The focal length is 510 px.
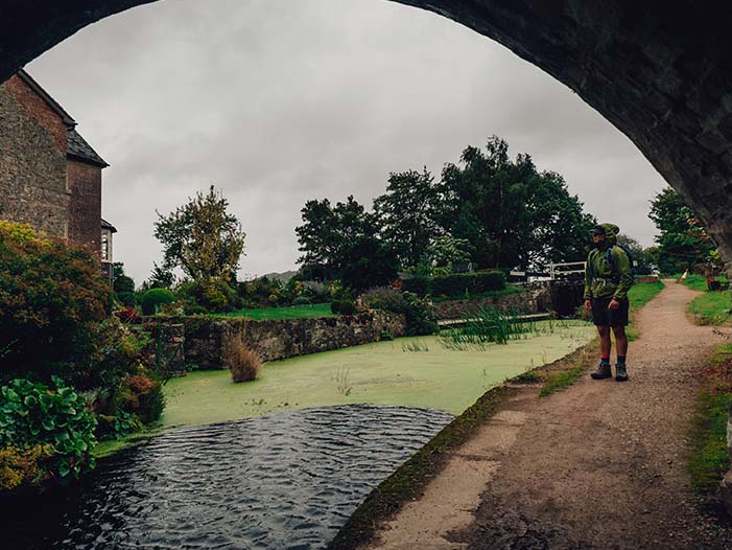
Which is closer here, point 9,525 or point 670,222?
point 9,525

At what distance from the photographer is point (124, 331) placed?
925cm

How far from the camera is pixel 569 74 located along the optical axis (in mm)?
3022

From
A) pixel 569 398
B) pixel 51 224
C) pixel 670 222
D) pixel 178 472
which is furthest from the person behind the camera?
pixel 670 222

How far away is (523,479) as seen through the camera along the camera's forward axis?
4.00 metres

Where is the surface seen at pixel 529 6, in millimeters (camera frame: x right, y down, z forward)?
(822, -1345, 2554)

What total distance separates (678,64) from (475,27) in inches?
55.1

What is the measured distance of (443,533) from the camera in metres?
3.23

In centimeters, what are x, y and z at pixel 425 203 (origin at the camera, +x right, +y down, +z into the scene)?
(653, -787, 5602)

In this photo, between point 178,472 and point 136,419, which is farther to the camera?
point 136,419

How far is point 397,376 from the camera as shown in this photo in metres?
10.1

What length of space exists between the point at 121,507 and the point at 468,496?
3.02 metres

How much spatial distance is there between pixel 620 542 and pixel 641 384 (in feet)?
13.6

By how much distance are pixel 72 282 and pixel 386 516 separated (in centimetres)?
540

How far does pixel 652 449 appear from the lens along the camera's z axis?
4.43m

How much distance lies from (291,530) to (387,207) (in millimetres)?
53822

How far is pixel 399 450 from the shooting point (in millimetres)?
5651

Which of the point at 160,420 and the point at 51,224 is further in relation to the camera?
the point at 51,224

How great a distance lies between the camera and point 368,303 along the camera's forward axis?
20.7 metres

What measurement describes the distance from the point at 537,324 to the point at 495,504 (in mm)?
16058

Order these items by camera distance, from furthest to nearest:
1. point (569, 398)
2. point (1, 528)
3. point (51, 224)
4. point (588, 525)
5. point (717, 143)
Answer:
1. point (51, 224)
2. point (569, 398)
3. point (1, 528)
4. point (588, 525)
5. point (717, 143)

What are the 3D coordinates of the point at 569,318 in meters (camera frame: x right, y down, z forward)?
(8.89, 1.89, 22.48)

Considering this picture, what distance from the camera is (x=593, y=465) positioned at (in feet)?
13.7
